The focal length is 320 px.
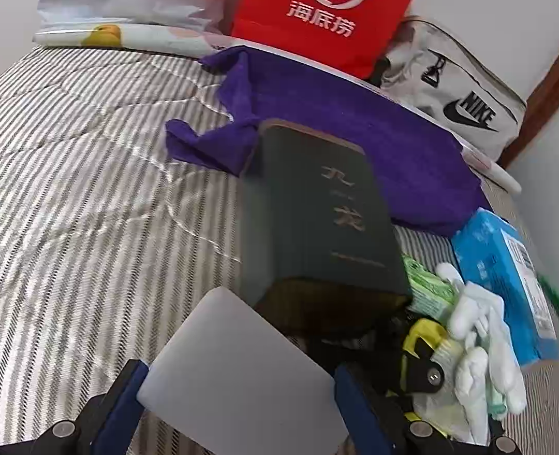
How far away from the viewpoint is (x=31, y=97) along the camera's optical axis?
0.228m

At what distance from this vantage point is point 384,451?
0.201 ft

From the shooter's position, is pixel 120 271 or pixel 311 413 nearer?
pixel 311 413

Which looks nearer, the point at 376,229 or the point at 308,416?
the point at 308,416

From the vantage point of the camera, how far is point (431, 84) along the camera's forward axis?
452mm

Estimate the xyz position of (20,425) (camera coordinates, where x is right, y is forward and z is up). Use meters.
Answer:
(-0.122, 0.090, -0.089)

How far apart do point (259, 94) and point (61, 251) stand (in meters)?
0.262

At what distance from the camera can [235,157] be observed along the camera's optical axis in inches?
8.91

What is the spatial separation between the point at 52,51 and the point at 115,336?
39.1 centimetres

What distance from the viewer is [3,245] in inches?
5.52

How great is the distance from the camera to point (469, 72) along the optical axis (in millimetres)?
442

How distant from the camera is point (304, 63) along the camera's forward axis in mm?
368

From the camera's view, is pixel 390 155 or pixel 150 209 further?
pixel 390 155

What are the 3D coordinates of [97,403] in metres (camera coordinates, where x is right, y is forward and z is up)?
(-0.054, 0.072, -0.051)

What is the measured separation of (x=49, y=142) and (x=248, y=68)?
219mm

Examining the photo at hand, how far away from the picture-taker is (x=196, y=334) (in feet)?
0.316

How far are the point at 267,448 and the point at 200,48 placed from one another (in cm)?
39.8
